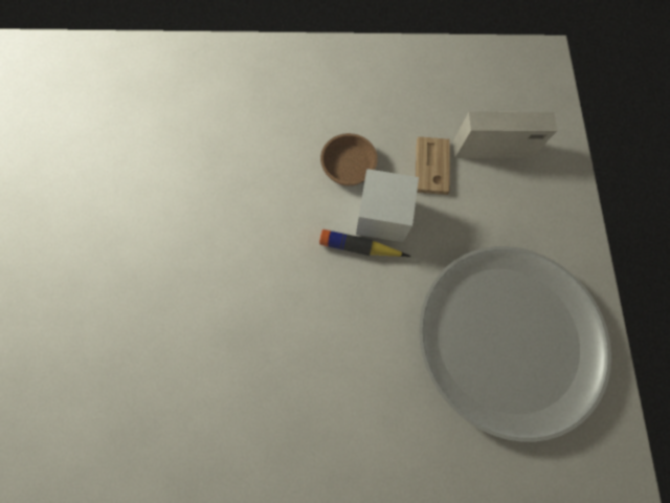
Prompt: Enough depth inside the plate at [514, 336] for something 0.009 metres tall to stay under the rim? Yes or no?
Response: Yes.

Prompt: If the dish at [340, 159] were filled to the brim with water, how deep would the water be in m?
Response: Roughly 0.013 metres.

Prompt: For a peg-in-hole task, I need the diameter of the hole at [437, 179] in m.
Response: Roughly 0.012 metres.

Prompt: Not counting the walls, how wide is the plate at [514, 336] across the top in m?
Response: Roughly 0.178 metres.

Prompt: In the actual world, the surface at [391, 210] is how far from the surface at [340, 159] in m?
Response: Roughly 0.107 metres.

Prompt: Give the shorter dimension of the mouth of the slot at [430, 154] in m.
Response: Roughly 0.009 metres.

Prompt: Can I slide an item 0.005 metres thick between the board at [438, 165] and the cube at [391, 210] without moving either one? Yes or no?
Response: Yes.

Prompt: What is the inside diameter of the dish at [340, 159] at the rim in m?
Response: Roughly 0.058 metres.

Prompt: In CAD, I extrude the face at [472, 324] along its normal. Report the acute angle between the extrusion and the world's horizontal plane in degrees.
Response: Roughly 90 degrees.

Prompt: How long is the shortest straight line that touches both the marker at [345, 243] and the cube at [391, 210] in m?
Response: Roughly 0.005 metres.

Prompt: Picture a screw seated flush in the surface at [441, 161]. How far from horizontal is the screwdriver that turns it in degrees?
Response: Roughly 90 degrees.

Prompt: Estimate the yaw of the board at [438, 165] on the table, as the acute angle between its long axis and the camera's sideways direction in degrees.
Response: Roughly 85 degrees.

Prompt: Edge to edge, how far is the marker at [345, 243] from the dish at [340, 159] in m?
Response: Roughly 0.054 metres.

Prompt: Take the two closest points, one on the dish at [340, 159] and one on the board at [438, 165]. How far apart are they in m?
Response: Roughly 0.047 metres.

